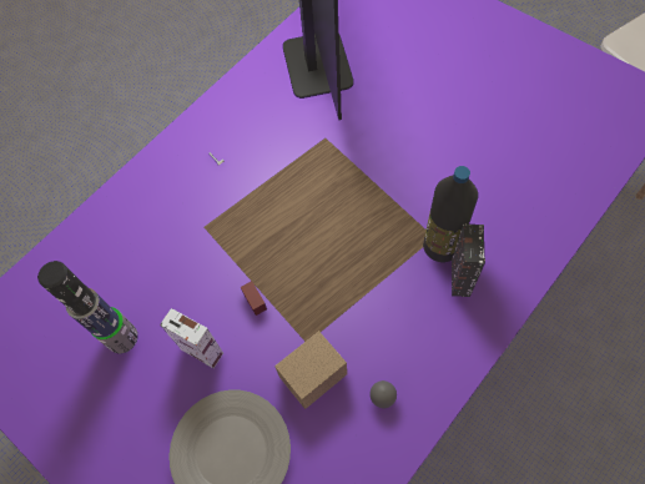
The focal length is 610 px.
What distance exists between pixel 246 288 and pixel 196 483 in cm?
42.5

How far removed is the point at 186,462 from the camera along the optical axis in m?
1.246

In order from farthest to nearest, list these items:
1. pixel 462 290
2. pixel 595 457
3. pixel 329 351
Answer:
pixel 595 457, pixel 462 290, pixel 329 351

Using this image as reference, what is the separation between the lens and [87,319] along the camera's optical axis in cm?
118.0

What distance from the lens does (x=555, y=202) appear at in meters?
1.495

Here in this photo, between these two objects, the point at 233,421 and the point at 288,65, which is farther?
the point at 288,65

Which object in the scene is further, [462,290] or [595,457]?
[595,457]

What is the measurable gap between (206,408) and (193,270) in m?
0.339

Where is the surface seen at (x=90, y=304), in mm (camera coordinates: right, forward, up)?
(-447, 1164, -121)

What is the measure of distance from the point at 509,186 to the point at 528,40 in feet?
1.609

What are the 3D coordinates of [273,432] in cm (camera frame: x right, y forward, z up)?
(-10.2, 126.5, -39.8)

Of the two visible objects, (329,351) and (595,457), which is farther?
(595,457)

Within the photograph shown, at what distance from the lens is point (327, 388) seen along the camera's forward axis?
1.294 meters

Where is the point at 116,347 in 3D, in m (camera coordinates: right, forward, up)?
(-0.453, 1.330, -0.232)

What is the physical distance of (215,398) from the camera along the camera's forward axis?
129.9 centimetres

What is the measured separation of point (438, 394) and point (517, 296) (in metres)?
0.295

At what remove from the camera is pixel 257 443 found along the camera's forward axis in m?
1.263

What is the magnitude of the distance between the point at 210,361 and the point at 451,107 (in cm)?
91.2

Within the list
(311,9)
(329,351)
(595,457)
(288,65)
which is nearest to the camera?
(329,351)

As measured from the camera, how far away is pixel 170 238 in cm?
150.2

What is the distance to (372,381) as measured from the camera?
131.6cm

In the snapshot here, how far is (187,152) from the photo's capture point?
1.619 m

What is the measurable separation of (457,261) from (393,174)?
32.5 centimetres
